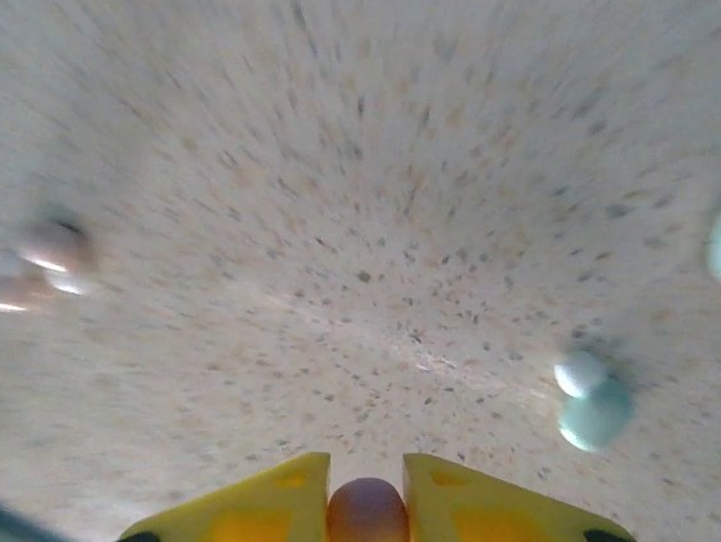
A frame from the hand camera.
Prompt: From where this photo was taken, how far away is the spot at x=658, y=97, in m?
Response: 0.116

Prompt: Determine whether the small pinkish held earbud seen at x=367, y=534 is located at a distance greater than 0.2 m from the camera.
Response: No.

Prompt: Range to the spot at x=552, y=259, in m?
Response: 0.134

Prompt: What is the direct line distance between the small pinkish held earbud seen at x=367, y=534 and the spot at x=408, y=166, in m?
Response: 0.093

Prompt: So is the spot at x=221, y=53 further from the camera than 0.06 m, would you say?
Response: Yes.

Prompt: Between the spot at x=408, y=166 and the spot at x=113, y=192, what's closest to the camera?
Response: spot at x=408, y=166

